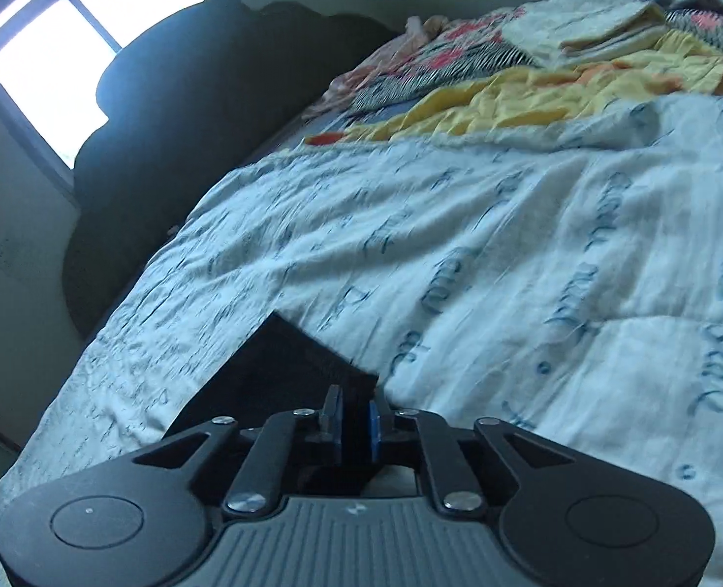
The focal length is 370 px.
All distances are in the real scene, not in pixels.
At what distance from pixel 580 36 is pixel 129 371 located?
31.41 inches

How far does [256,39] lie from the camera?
4.456 feet

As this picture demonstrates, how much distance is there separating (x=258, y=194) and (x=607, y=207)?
1.579 feet

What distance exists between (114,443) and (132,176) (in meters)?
1.265

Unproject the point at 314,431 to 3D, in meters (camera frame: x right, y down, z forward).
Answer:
(-0.013, 0.037, 0.094)

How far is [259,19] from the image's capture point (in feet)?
4.409

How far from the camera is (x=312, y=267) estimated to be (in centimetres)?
27.4

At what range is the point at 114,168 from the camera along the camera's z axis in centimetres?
115.4

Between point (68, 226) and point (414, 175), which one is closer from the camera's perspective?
point (414, 175)

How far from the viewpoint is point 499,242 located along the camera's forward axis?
6.81 inches

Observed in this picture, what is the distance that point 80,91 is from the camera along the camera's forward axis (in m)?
1.062

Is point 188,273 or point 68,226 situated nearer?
point 188,273

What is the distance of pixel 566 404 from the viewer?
0.365ft

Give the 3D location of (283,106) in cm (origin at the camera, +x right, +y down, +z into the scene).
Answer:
(-35.0, -85.4, 149.2)

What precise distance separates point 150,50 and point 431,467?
5.720 ft

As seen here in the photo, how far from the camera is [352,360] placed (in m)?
0.189

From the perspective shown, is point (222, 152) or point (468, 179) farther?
point (222, 152)

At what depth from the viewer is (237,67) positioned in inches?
52.78

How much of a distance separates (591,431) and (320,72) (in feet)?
6.132

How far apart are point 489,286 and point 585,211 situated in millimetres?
63

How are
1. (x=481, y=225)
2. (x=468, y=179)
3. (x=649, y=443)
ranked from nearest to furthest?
(x=649, y=443) < (x=481, y=225) < (x=468, y=179)

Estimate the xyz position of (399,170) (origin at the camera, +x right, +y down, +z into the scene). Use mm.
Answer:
(34, -108, 310)

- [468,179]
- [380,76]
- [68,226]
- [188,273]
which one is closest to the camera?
[468,179]
